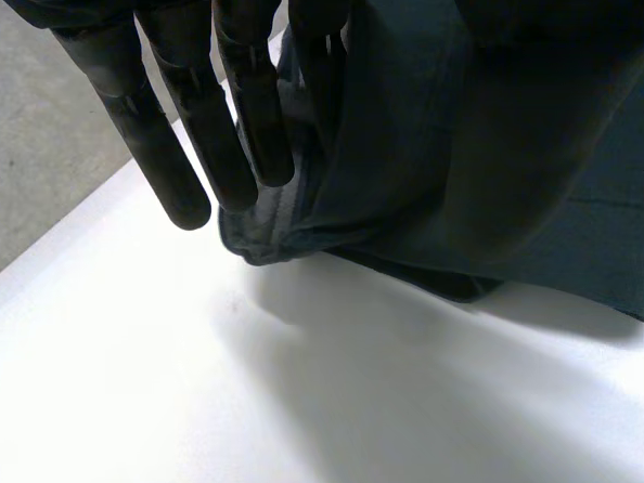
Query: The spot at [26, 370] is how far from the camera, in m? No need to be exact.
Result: 0.33 m
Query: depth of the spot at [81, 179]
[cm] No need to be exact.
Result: 65 cm
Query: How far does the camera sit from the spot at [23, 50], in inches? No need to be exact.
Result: 22 in
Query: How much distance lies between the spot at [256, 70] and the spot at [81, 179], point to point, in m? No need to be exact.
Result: 0.62 m
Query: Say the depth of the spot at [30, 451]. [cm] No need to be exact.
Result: 25 cm
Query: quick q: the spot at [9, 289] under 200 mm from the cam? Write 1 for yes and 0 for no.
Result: 0
